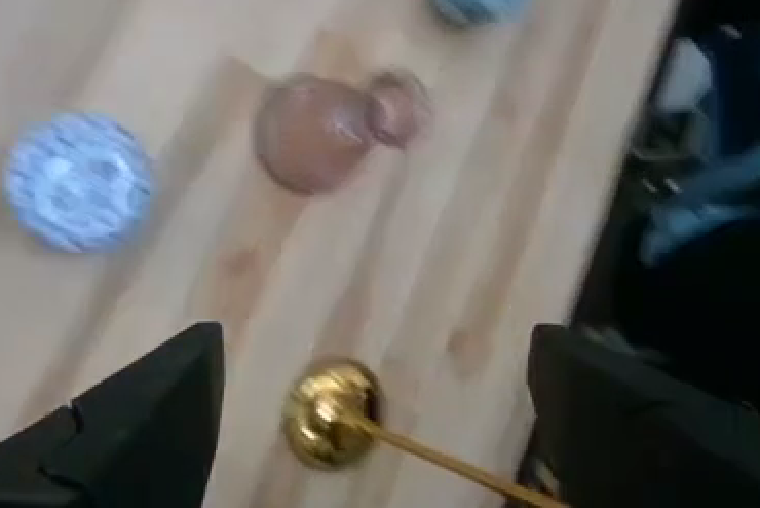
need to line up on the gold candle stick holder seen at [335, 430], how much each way left by 0.00 m and down by 0.18 m
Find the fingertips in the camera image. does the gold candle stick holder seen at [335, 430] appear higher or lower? lower
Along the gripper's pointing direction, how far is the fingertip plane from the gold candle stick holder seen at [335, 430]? ~0.23 m
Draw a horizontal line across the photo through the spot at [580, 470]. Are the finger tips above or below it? above
